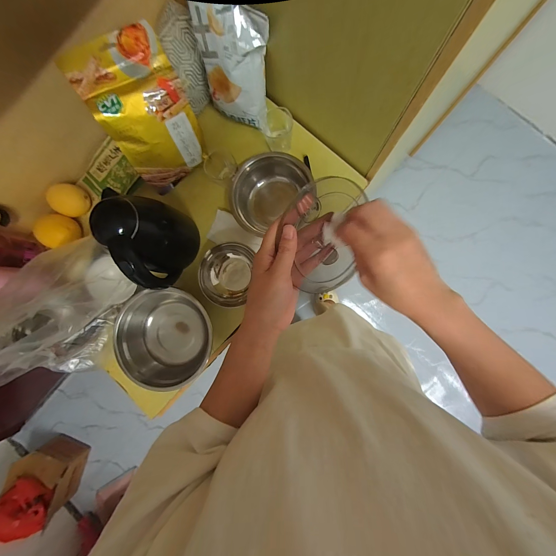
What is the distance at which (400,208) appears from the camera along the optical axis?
130.9cm

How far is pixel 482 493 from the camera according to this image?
0.171m

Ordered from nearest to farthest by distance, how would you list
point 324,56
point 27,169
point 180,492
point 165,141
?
1. point 180,492
2. point 324,56
3. point 165,141
4. point 27,169

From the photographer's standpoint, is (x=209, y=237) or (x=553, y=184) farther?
(x=553, y=184)

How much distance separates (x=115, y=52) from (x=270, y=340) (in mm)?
546

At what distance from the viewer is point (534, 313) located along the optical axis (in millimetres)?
1317

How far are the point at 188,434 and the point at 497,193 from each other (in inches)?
69.59

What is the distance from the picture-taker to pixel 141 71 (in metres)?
0.450

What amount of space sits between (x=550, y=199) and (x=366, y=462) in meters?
1.829

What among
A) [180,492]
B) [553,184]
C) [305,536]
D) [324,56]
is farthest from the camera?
[553,184]

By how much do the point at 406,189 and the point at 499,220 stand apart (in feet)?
1.765

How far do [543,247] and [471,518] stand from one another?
176.3 cm

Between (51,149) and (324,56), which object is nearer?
(324,56)

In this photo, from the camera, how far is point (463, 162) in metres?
1.352

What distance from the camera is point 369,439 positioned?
8.70 inches

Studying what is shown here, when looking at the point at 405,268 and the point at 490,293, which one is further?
the point at 490,293

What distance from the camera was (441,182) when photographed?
4.312 feet

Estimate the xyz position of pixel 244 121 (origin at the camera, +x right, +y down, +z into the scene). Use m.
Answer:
(-0.079, -0.374, 0.583)

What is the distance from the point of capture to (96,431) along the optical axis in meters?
1.560

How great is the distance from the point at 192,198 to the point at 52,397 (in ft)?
5.987

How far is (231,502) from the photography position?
0.627 feet

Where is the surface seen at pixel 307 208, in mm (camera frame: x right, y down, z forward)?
(34, -79, 281)

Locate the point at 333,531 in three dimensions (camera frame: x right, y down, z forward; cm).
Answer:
(3.7, 16.8, 16.2)
